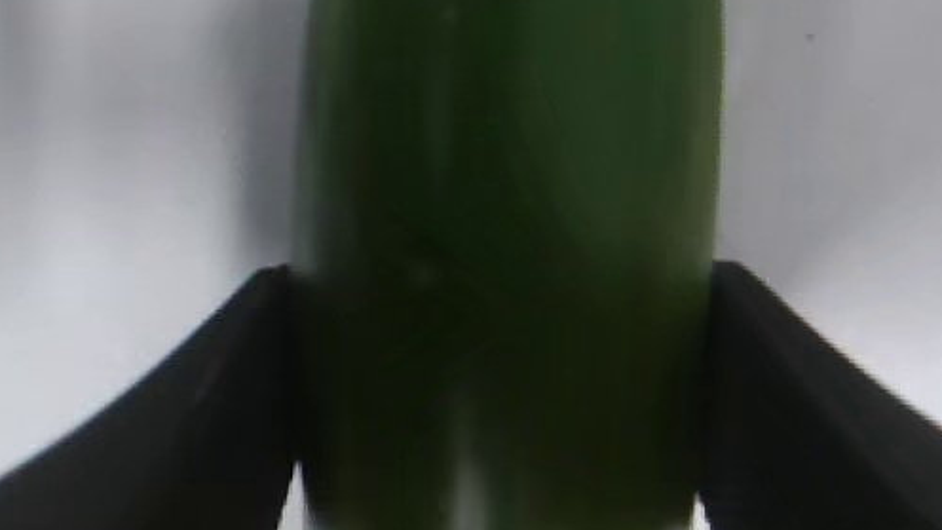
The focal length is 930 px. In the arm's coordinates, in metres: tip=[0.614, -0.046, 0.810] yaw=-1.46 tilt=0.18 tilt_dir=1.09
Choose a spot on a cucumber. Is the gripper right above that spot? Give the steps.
Cucumber: pixel (508, 190)
Going straight down, the gripper lands at: (494, 332)
Error right in the picture ~ 0.004 m
Error up in the picture ~ 0.030 m
Picture right, in the arm's axes = (cos(yaw), sin(yaw)) = (cos(-1.46), sin(-1.46)) = (0.111, -0.994)
Picture up, in the arm's axes = (-sin(yaw), cos(yaw)) = (0.994, 0.111)
Move = error right * picture right + error up * picture up = 0.004 * (0.111, -0.994) + 0.030 * (0.994, 0.111) = (0.030, -0.001) m
Target = tip + move = (0.614, -0.046) + (0.030, -0.001) = (0.644, -0.047) m
Length of the move = sqrt(0.030**2 + (-0.001)**2) = 0.030 m
Lined up (within 0.02 m)? 0.030 >= 0.02, so no
